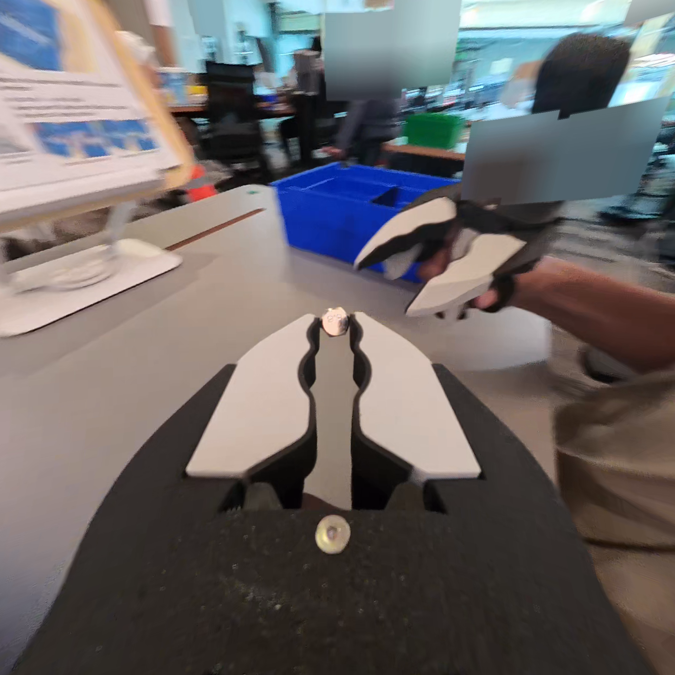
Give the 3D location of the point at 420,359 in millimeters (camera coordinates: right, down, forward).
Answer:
(28, 7, 97)

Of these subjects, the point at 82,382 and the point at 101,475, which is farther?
the point at 82,382

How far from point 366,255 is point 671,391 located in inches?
11.81

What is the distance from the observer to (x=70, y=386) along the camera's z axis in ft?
0.89

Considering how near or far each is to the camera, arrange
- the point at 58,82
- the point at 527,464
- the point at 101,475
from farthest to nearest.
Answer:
the point at 58,82, the point at 101,475, the point at 527,464

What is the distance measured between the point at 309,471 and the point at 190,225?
2.080 feet

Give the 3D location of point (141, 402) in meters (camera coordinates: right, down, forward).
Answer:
(-0.180, 0.059, 0.261)

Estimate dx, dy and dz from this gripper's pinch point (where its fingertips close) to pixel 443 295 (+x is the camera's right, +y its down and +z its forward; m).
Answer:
(0.068, -0.017, 0.034)

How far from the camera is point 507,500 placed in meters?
0.06

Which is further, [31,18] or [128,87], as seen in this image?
[128,87]

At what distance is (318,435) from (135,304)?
0.31m

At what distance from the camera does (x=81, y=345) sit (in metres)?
0.31

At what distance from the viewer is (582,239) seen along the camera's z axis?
2.48 m

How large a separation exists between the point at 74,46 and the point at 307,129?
3.31 m

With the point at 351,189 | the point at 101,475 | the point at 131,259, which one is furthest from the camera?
the point at 351,189

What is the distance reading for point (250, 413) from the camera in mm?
77

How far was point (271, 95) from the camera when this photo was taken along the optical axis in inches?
121.83

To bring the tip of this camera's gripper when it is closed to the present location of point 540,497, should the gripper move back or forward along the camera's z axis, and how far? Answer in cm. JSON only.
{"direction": "back", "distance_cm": 8.5}

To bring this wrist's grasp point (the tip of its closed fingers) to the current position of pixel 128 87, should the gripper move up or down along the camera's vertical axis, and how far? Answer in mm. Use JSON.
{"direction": "up", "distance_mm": 305}

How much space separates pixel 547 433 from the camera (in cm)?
25.1

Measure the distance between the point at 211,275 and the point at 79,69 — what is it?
25.6 centimetres

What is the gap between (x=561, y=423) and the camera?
36.1 centimetres

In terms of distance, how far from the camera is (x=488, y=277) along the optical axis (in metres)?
0.18

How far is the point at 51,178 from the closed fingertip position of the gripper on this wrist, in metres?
0.36

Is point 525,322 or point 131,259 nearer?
point 525,322

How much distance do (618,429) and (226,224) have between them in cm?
66.8

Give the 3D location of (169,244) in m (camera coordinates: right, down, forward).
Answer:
(-0.302, -0.168, 0.509)
